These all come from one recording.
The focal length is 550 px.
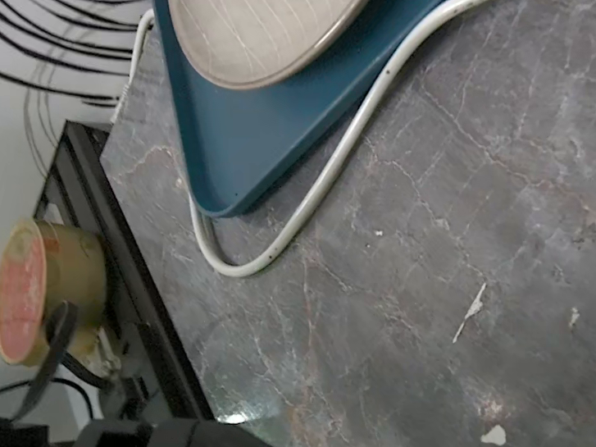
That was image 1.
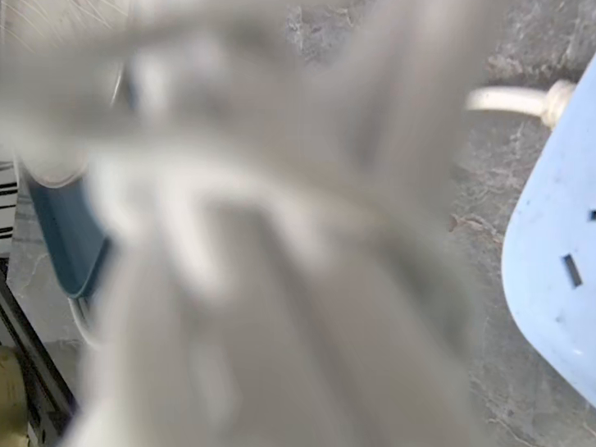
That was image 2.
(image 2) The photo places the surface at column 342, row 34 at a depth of 0.227m.
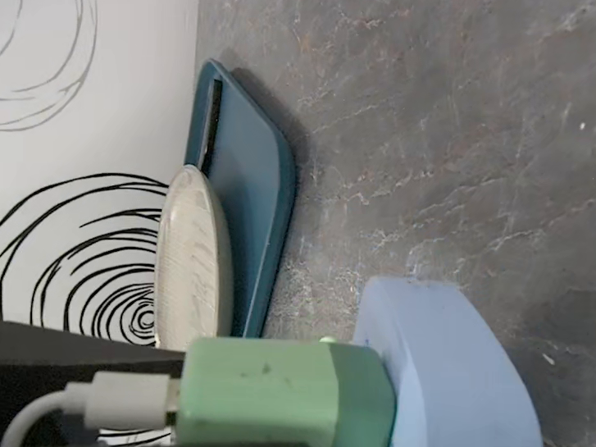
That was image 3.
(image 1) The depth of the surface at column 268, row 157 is 0.301m.
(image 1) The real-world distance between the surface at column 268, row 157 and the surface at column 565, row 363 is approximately 0.183m.
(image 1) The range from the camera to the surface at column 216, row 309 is 0.334m.
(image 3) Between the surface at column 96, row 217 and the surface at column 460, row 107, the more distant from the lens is the surface at column 96, row 217.
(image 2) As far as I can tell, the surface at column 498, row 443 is 0.158m from the camera.
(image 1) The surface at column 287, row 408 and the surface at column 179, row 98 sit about 0.188m from each other.
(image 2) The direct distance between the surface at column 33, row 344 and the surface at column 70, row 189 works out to 0.150m.
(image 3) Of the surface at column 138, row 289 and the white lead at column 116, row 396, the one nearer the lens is the white lead at column 116, row 396.
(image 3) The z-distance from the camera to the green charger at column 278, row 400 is 0.115m.
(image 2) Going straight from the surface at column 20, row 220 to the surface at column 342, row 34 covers 0.380m.
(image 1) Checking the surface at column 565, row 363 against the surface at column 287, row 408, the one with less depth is the surface at column 565, row 363.
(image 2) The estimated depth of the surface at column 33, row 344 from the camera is 0.489m.
